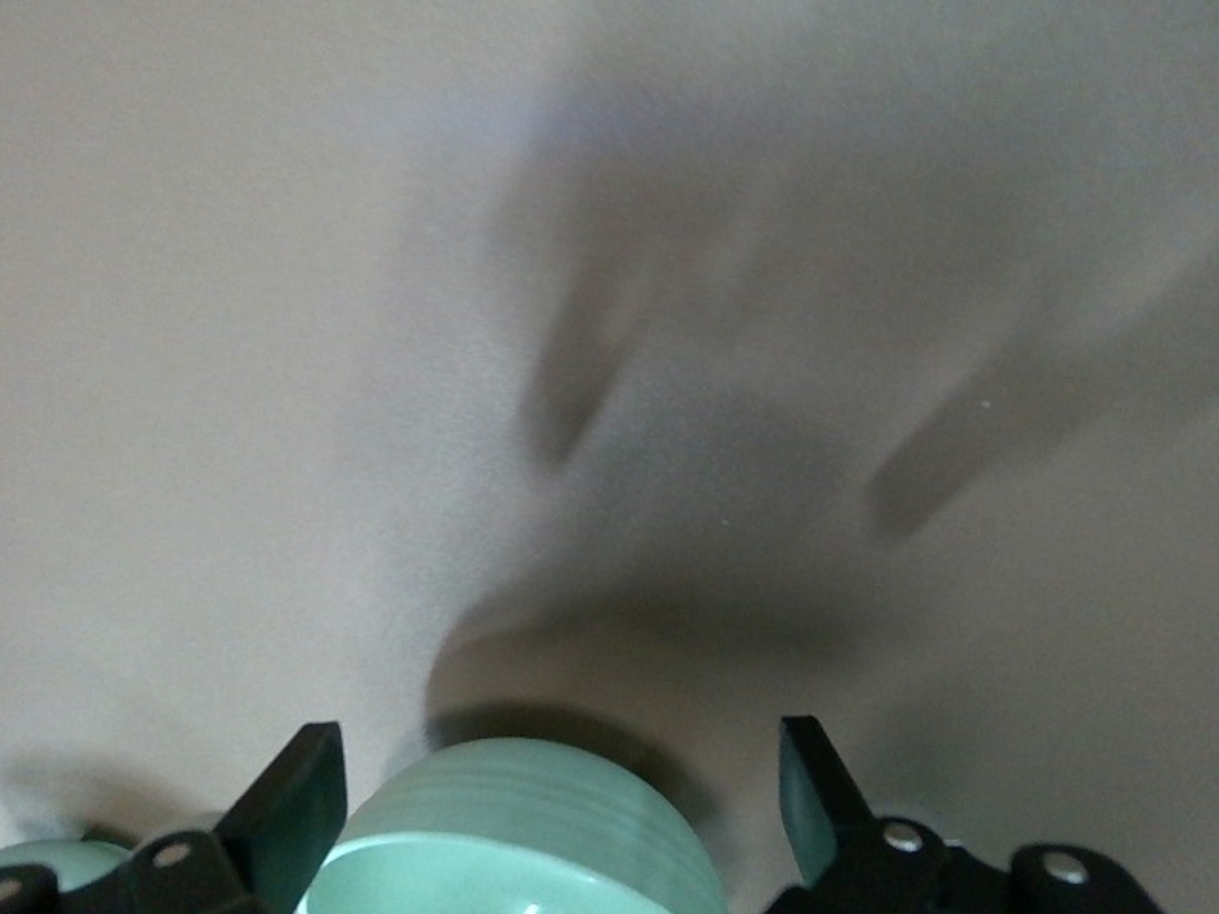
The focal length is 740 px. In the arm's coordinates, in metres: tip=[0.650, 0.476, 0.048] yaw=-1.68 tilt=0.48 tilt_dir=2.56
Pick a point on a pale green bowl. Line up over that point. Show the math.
Pale green bowl: at (524, 838)
Spot straight below the gripper: (610, 597)
Gap right in the image ≈ -0.007 m
Gap up in the image ≈ -0.026 m
Image right, in the arm's axes = (cos(yaw), sin(yaw)) = (cos(-1.68), sin(-1.68)) = (-0.109, -0.994)
Image up, in the arm's axes = (-sin(yaw), cos(yaw)) = (0.994, -0.109)
Move = gap right * image right + gap up * image up = -0.007 * (-0.109, -0.994) + (-0.026) * (0.994, -0.109) = (-0.025, 0.010) m
New position = tip + move = (0.650, 0.476) + (-0.025, 0.010) = (0.625, 0.486) m
Length of the move = sqrt((-0.025)^2 + 0.010^2) = 0.027 m
Lined up before moving (within 0.02 m)? 0.027 >= 0.02, so no
